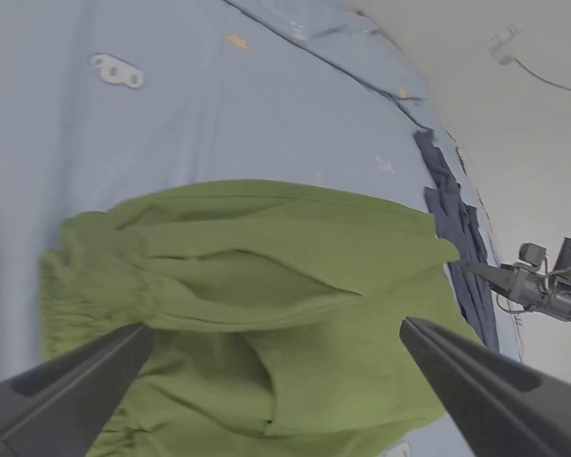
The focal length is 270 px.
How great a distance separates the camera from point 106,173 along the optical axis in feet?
0.511

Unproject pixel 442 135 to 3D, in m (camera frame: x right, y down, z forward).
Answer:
(0.607, -0.342, 0.916)

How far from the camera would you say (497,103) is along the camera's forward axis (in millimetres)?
871

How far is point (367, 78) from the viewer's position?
55.5 cm

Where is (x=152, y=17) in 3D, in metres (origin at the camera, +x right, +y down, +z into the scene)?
(-0.149, -0.232, 0.226)

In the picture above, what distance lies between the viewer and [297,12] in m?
0.409

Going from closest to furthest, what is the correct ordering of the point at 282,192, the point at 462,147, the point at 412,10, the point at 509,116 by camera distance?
the point at 282,192 → the point at 509,116 → the point at 462,147 → the point at 412,10

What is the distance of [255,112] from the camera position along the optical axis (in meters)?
0.278

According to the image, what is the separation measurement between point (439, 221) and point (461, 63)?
3.419ft

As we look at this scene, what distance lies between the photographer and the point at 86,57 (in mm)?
164

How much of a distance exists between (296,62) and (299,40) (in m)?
0.068

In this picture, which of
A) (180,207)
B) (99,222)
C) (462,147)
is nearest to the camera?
(99,222)

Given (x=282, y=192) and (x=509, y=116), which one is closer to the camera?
(x=282, y=192)

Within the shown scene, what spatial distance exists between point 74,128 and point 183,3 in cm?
26.0

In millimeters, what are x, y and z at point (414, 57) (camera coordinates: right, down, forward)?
(757, -961, 1288)

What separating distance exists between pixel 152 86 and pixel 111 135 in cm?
6.9

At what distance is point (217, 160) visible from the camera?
222 millimetres

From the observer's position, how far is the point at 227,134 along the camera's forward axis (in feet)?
0.784

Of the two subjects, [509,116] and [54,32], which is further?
[509,116]

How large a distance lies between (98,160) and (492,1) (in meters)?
1.766

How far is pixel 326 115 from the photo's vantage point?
384 mm

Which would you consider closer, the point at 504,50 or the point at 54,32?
the point at 54,32

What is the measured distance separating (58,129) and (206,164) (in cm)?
11.5
